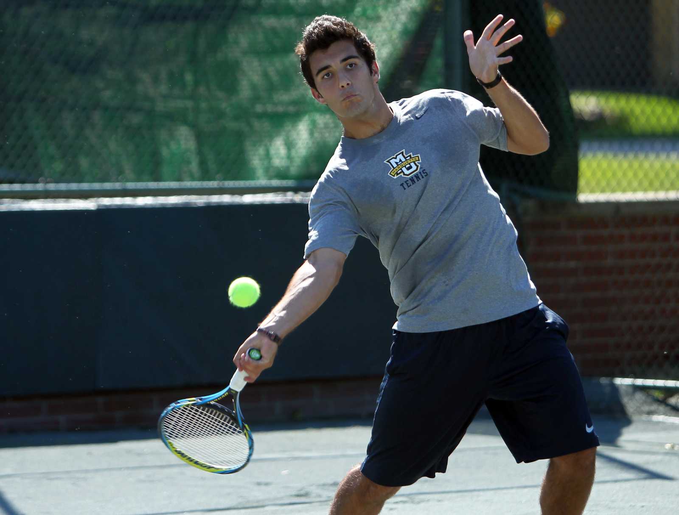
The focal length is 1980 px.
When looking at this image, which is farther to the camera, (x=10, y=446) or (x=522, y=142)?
(x=10, y=446)

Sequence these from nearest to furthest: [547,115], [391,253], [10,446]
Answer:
[391,253] < [10,446] < [547,115]

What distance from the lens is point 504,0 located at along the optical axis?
14.1m

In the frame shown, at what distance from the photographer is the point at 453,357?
7.01m

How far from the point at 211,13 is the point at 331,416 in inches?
111

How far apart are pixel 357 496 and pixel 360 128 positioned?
1.34 m

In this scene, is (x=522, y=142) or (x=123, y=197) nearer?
(x=522, y=142)

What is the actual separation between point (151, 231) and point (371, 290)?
1.59 m

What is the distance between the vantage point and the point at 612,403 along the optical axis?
13.4 meters

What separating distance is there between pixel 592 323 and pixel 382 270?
6.46ft

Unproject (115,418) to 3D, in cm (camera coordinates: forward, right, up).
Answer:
(1258, -142, -102)

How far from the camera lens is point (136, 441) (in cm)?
1210

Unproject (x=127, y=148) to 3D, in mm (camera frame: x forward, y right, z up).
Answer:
(13023, -1398, 719)

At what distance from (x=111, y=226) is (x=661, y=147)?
8.15 m

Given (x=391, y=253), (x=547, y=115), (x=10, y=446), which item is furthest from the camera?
(x=547, y=115)

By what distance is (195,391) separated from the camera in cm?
1273

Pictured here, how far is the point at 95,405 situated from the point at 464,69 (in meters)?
3.67

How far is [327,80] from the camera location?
734cm

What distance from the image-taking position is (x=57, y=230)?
1212 centimetres

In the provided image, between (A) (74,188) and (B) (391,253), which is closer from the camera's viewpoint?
(B) (391,253)

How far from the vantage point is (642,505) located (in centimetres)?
947

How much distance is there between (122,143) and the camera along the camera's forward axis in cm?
1301

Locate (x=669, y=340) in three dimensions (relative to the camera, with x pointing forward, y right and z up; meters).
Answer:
(14.70, 2.45, -0.62)
